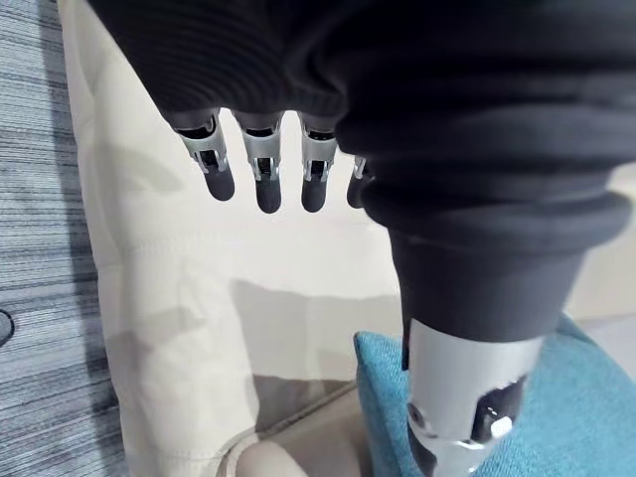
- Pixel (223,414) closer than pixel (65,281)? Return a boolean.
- true
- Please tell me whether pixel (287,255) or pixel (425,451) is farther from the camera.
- My answer is pixel (287,255).
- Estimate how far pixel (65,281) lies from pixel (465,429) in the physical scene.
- It comes to 64.3 centimetres.
